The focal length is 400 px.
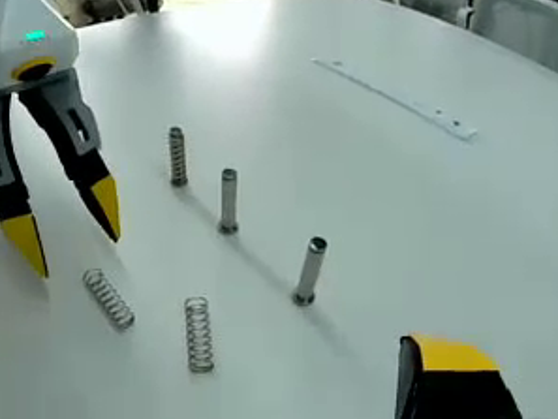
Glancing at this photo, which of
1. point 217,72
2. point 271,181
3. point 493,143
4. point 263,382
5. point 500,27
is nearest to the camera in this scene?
point 263,382

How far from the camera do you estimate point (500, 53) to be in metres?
0.83

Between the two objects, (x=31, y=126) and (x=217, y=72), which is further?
(x=217, y=72)

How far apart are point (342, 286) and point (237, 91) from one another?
33.2 centimetres

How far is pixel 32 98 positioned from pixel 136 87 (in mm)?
305

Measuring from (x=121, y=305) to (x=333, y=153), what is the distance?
0.904ft

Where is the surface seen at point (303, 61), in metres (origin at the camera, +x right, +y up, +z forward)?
(0.048, 0.243, 0.632)

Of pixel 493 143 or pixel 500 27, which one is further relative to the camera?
pixel 500 27

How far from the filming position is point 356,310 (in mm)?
285

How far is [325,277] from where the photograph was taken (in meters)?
0.31

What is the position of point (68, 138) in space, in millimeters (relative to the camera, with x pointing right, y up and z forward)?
(-142, 47, 241)

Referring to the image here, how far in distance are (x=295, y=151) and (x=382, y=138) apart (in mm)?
116

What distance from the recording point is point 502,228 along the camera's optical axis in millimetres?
364

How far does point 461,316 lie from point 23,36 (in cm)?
35.1

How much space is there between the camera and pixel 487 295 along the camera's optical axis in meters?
0.30

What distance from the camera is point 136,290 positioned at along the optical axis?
0.900ft

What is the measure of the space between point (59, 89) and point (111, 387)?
20.4 centimetres

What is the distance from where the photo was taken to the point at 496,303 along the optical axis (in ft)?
0.97

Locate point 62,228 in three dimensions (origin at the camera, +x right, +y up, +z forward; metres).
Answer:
(-0.182, -0.021, 0.305)

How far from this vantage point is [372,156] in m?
0.43

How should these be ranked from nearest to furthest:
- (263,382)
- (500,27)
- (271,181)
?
(263,382)
(271,181)
(500,27)

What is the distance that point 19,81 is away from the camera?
0.604 ft
